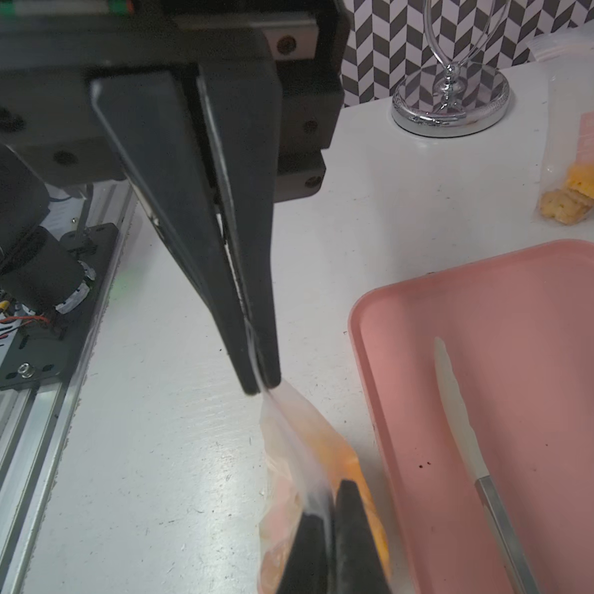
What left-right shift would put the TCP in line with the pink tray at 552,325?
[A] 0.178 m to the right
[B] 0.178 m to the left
A
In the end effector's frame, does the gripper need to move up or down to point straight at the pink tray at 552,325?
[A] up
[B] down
B
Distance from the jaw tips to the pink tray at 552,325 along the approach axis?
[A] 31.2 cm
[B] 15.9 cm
B
